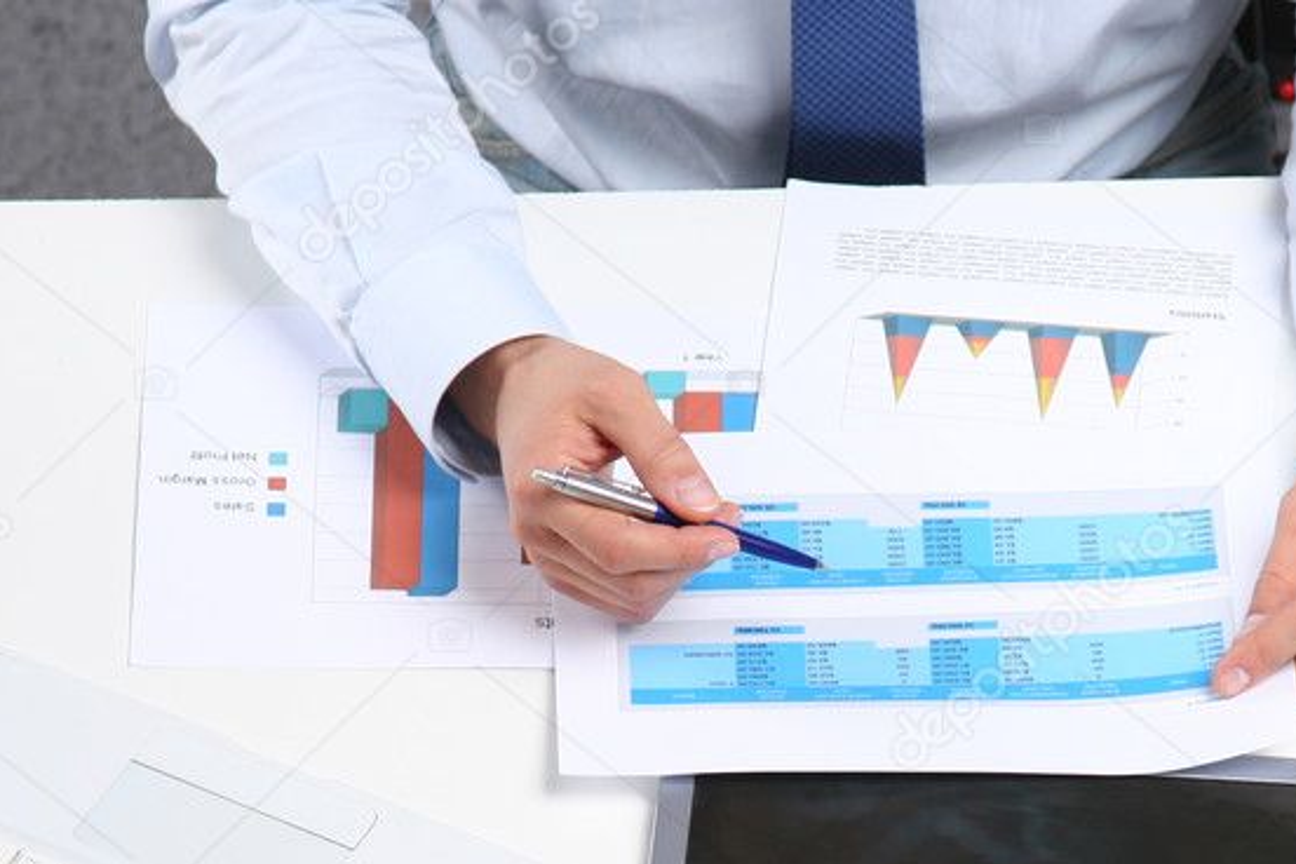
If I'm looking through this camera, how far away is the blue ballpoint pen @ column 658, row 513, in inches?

54.3 in

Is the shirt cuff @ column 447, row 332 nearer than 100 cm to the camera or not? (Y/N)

N

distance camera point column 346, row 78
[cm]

153.4 cm

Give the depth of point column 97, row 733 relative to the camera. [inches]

54.5 in

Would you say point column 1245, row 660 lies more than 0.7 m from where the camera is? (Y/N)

Y

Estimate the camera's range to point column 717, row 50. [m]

1.606 m

